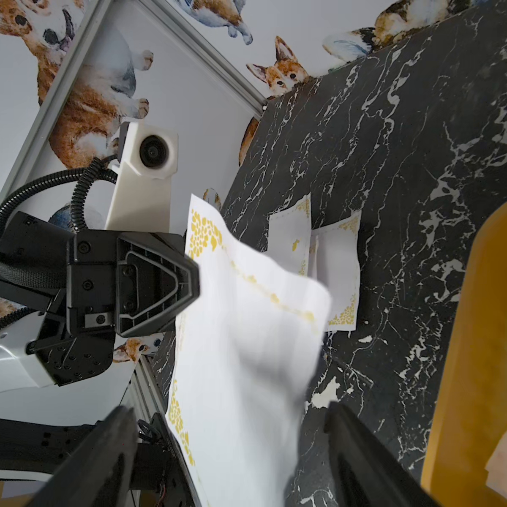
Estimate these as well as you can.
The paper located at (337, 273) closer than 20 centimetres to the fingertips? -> No
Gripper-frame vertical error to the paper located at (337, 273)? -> Down: 8.6 centimetres
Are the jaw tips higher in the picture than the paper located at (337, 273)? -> No
